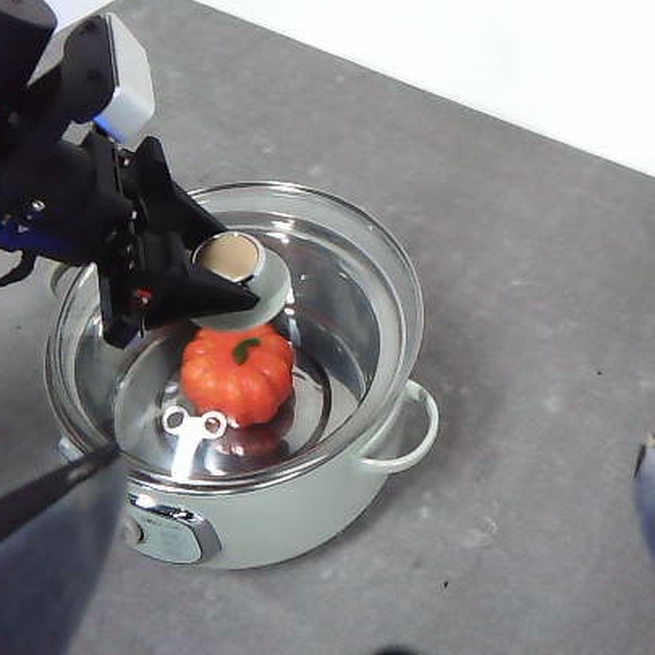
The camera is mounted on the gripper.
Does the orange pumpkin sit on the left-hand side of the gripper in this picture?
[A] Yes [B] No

A

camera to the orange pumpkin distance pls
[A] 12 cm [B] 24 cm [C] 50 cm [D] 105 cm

C

